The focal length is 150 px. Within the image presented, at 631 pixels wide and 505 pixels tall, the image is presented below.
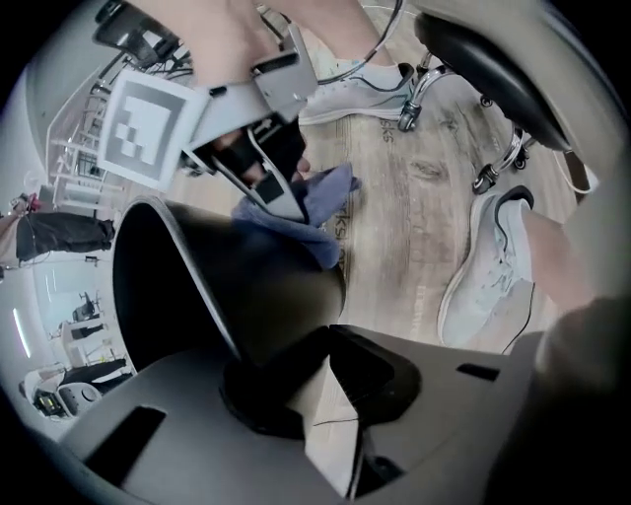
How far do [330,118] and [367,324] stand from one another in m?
0.450

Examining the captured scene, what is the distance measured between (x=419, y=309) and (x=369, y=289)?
0.107 m

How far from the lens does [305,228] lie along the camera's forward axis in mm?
147

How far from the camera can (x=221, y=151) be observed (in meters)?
0.085

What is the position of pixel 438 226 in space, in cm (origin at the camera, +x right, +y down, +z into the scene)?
(22.9, -4.8, 23.4)

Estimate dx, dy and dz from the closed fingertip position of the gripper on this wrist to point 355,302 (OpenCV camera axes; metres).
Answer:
(0.064, 0.042, 0.158)

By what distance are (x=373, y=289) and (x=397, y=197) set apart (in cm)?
17.9

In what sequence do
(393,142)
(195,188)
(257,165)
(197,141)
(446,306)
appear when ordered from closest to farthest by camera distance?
1. (197,141)
2. (257,165)
3. (446,306)
4. (393,142)
5. (195,188)

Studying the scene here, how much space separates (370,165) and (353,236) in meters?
0.149

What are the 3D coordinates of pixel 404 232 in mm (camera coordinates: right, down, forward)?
(161, -36, 249)

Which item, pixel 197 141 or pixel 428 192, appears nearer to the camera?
pixel 197 141

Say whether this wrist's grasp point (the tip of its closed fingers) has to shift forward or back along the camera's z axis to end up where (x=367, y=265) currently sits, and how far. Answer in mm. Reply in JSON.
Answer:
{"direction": "forward", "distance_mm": 155}

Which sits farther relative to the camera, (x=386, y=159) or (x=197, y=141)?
(x=386, y=159)

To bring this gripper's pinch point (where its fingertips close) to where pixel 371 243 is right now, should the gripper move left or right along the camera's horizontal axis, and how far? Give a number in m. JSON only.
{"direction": "right", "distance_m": 0.091}

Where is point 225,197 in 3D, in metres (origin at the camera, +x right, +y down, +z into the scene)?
(-0.240, -0.142, 0.342)

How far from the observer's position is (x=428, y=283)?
0.778 feet

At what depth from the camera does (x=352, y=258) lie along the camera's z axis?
0.271 metres

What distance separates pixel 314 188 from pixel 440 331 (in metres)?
0.344

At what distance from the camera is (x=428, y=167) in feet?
0.774

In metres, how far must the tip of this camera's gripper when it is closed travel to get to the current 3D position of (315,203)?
0.119

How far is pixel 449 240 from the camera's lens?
22.8 cm

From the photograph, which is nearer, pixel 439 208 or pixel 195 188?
pixel 439 208

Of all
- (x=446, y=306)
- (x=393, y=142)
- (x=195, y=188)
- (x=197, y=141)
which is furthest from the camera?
(x=195, y=188)

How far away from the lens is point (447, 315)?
0.220 metres

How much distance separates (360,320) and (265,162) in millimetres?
287

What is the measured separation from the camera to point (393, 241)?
25.4 cm

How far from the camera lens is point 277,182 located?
0.386 feet
